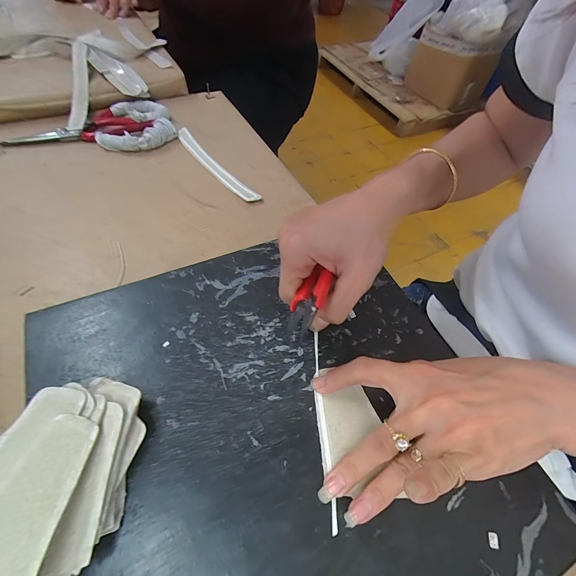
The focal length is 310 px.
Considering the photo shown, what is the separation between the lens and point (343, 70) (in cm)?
222.5

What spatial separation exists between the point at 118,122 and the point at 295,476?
0.499 meters

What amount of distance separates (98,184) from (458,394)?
16.97 inches

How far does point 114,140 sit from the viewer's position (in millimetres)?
406

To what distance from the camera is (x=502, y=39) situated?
1.523 meters

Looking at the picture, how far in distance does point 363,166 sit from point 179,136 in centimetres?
155.0

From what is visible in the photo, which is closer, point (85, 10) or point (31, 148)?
point (31, 148)

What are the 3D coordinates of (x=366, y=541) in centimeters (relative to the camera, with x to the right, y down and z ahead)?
(4.7, 15.1, 18.4)

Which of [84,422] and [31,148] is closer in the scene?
[84,422]

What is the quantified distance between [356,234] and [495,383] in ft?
0.403

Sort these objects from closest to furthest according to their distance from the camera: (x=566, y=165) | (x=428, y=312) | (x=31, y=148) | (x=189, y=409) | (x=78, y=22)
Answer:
(x=566, y=165)
(x=189, y=409)
(x=428, y=312)
(x=31, y=148)
(x=78, y=22)

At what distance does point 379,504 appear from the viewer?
0.182m

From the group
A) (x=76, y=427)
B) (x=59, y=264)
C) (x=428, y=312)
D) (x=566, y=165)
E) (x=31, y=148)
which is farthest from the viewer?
(x=31, y=148)

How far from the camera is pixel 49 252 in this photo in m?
0.310

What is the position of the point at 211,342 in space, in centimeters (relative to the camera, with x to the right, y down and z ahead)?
(-6.1, 4.3, 24.7)

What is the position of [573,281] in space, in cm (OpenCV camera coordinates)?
(15.3, -0.3, 16.5)

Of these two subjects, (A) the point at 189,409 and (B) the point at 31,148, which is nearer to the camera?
(A) the point at 189,409

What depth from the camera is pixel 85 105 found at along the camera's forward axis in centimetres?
43.9

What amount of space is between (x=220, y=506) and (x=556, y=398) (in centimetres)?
20.5

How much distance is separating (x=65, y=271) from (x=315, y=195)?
153.1 cm

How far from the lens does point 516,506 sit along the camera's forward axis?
200mm

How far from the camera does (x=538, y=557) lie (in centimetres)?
18.6

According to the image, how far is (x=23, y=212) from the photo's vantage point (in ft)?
1.107
